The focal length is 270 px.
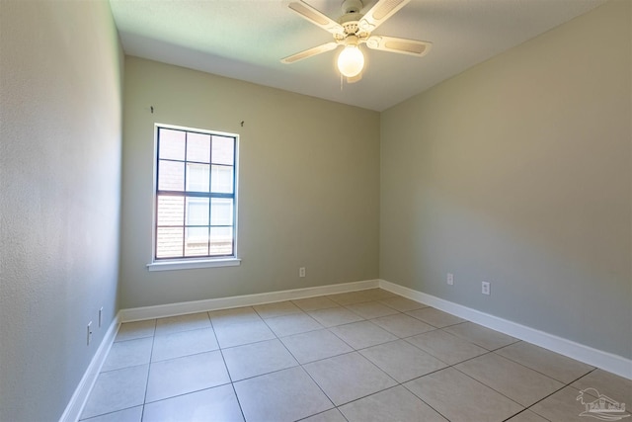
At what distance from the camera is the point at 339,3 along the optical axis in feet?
6.64

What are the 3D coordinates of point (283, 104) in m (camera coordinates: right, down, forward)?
(-0.40, -1.34, 3.46)

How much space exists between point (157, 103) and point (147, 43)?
0.53 m

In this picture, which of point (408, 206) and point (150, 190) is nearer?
point (150, 190)

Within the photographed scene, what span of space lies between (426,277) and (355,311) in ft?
3.29

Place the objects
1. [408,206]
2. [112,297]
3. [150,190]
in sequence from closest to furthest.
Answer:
[112,297] < [150,190] < [408,206]

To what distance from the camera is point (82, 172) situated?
1559mm

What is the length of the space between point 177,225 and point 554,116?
3707mm

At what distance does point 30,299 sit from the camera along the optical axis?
102 cm

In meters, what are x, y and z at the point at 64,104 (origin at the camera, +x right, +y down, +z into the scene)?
(-1.19, -0.51, 1.30)

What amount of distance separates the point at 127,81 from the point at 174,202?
126 centimetres

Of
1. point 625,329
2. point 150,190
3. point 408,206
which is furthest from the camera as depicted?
point 408,206

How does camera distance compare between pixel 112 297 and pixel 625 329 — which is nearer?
pixel 625 329

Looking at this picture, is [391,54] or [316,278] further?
[316,278]

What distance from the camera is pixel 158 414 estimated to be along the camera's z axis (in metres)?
1.50

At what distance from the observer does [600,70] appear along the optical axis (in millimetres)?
2027

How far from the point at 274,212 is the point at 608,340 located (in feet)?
10.2

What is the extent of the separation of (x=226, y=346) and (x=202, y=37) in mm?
2677

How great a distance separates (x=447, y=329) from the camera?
8.68ft

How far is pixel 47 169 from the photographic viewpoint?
115cm

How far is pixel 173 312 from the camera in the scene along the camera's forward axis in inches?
114

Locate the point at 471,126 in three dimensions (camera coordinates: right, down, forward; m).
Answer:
(1.64, -0.90, 2.90)

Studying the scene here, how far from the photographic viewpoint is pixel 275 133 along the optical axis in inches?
134
